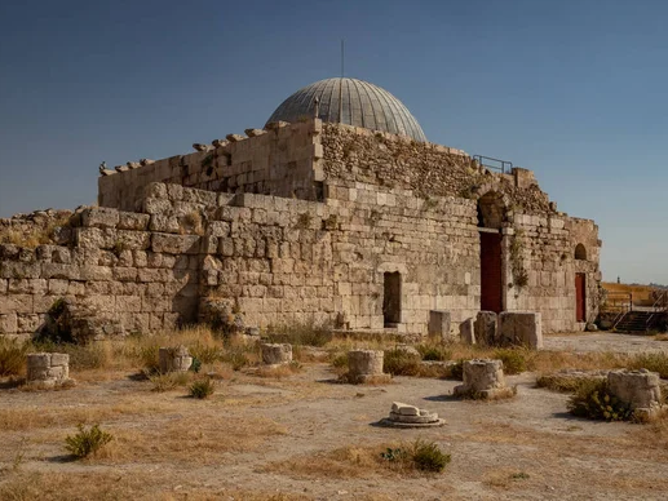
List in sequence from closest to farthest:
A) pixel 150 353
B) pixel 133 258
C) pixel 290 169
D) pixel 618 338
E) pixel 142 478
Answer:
pixel 142 478
pixel 150 353
pixel 133 258
pixel 290 169
pixel 618 338

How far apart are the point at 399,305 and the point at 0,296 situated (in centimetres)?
926

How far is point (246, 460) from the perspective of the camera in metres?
5.90

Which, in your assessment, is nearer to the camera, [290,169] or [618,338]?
[290,169]

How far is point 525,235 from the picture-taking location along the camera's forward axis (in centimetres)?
2185

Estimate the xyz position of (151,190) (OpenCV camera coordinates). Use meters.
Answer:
(-3.57, -1.18, 13.99)

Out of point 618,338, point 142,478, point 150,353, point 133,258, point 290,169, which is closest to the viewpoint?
point 142,478

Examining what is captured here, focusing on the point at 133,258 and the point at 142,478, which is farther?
the point at 133,258

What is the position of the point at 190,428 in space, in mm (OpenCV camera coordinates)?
(-1396, 1731, 6934)

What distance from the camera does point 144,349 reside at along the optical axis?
37.4ft

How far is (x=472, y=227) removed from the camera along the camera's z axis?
19950 millimetres

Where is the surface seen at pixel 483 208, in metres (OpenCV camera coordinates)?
(4.56, -1.28, 21.42)

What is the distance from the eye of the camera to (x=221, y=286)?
14.3m

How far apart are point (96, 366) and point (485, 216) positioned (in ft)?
45.4

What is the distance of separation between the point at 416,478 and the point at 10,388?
615cm

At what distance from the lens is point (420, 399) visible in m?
9.11

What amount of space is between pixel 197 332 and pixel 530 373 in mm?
6001

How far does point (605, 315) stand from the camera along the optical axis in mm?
25295

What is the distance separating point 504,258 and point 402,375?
417 inches

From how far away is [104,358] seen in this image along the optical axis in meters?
10.8

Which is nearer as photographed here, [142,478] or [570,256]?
[142,478]

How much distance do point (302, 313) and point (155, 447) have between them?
953 centimetres

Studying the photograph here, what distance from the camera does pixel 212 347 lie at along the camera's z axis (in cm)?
1205
